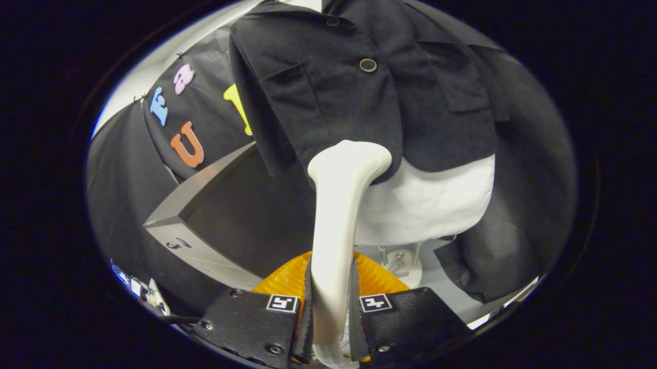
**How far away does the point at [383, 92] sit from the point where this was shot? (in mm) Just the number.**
173

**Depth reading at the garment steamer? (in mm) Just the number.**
128

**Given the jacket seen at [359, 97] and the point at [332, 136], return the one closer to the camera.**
jacket seen at [359, 97]

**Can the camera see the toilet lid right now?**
no

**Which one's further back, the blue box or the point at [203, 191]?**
blue box not found

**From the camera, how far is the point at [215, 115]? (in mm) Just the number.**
598

